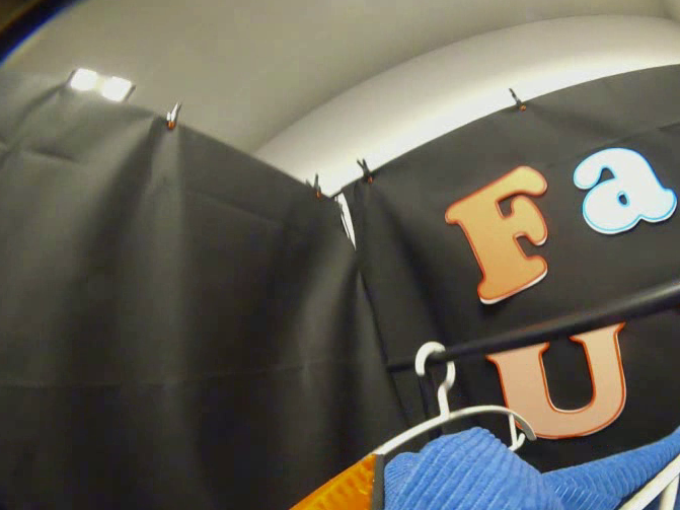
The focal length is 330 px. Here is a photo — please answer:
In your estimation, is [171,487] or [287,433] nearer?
[171,487]

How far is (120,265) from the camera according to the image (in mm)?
447

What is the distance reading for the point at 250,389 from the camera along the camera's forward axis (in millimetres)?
508

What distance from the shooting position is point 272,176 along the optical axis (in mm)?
929

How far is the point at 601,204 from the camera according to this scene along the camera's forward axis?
20.97 inches

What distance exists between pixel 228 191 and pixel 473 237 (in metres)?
0.614

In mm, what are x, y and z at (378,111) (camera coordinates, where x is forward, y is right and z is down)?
(2009, 217, -1125)

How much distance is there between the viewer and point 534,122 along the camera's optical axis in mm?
714

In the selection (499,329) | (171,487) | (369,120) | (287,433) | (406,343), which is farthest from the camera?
(369,120)

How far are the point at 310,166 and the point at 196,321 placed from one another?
6.460ft

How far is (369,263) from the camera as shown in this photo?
98.1 cm

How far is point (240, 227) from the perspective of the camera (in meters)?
0.722

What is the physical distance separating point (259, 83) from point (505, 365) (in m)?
2.396

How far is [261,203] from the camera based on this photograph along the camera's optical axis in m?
0.826

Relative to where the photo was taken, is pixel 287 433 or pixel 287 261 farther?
pixel 287 261

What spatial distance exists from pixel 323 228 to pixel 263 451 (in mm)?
717

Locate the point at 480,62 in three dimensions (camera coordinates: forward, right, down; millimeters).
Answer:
(1522, 768, -1391)

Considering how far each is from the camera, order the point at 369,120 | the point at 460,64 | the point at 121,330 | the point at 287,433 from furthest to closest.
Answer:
the point at 369,120 → the point at 460,64 → the point at 287,433 → the point at 121,330

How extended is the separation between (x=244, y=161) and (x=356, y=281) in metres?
0.519

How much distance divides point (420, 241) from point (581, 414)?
64.6 centimetres

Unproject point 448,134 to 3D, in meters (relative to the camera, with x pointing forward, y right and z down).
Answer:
(0.919, 0.321, -0.443)

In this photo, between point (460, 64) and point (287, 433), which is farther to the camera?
point (460, 64)

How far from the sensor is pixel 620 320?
16.3 cm
